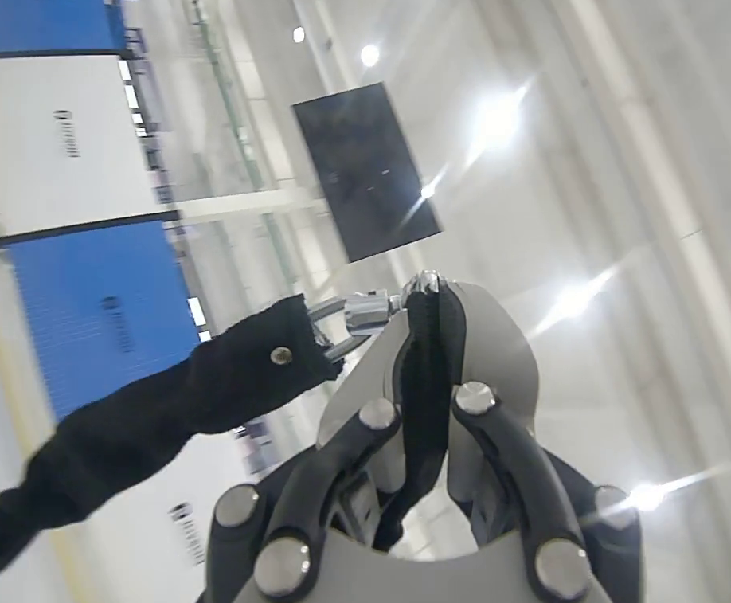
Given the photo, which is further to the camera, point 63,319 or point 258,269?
point 258,269

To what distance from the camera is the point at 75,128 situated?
2.947m

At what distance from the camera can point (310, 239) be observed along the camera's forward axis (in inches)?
202.75

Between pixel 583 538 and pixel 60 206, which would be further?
pixel 60 206

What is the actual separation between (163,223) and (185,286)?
1.714 ft

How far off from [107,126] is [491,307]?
3829 millimetres

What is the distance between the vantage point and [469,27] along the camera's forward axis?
349.4 centimetres

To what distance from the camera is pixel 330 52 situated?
15.758 feet

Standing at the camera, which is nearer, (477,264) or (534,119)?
(534,119)

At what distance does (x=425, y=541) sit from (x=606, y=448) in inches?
111.08

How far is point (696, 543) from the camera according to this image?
10.256 ft

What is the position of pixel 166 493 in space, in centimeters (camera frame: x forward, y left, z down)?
(264.8, 134.3, 130.2)

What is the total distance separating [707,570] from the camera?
3.094m

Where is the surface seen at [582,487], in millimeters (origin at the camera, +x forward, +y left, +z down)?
(69, -44, 37)

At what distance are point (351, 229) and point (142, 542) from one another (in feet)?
9.498

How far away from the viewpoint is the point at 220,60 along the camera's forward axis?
497.2cm

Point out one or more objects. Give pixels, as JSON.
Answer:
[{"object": "black-sleeved lock", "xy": [123, 414]}]

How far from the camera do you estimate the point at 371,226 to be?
3.768 m
